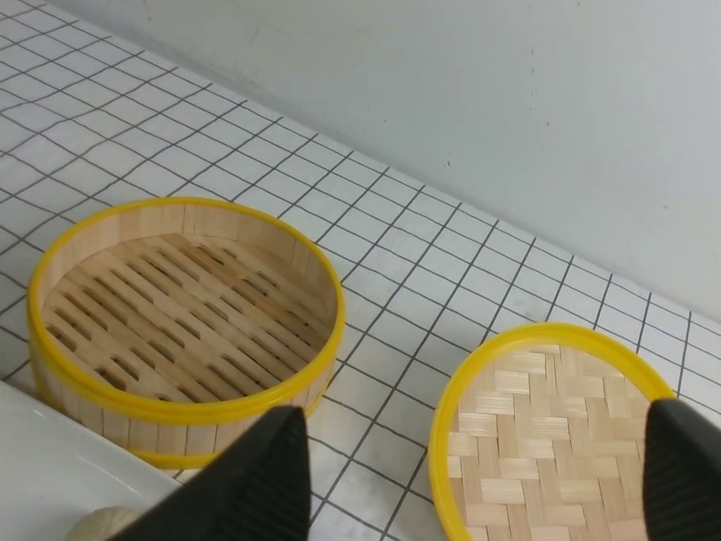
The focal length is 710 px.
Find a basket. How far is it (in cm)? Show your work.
Location: (187, 317)
Endpoints: (50, 248), (317, 400)
Span in pixels = √((317 - 50)² + (400 - 248)²) = 307 px
True span ≈ 22.8 cm
Distance from the camera = focal length · true span / span in pixels = 710 · 22.8 / 307 = 52.7 cm
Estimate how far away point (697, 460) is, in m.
0.095
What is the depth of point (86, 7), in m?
0.923
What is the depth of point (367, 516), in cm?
51.5
